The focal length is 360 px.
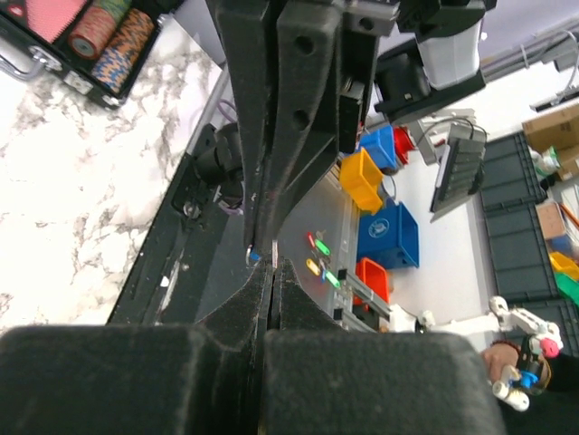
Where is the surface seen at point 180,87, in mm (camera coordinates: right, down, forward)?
(-207, -250, 656)

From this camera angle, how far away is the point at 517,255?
2.081 meters

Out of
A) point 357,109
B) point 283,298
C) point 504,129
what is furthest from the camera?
point 504,129

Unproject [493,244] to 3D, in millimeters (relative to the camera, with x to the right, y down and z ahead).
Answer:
(1266, 140, 2208)

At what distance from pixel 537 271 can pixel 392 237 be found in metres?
0.824

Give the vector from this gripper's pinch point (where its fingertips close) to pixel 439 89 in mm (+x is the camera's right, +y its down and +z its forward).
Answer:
(187, -181, 283)

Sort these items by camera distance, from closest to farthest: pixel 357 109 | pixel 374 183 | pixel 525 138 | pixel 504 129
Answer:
pixel 357 109
pixel 374 183
pixel 525 138
pixel 504 129

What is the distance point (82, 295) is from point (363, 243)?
2157 mm

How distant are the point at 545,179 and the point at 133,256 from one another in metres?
2.648

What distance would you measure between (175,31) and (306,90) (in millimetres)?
660

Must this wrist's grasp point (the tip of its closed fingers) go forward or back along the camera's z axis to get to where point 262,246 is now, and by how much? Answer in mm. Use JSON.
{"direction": "forward", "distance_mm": 45}

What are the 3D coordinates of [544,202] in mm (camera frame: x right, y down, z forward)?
(1575, -121, 2188)

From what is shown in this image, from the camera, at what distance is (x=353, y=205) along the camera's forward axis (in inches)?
43.64

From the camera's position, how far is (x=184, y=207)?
1.942ft

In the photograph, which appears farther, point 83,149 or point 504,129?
point 504,129

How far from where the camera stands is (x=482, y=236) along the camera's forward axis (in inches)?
90.23

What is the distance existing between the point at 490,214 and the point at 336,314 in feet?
6.246

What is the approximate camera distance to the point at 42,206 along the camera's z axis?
0.429m

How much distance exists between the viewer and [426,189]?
2799 mm

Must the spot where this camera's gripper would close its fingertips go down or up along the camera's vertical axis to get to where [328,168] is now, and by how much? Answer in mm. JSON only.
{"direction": "up", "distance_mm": 51}

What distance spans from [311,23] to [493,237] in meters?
2.460

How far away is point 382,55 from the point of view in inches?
18.59

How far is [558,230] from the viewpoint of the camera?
6.580 ft

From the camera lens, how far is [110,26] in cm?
51.7

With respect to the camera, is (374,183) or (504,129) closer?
(374,183)

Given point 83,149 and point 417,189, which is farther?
point 417,189

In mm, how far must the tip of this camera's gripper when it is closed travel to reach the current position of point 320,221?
788
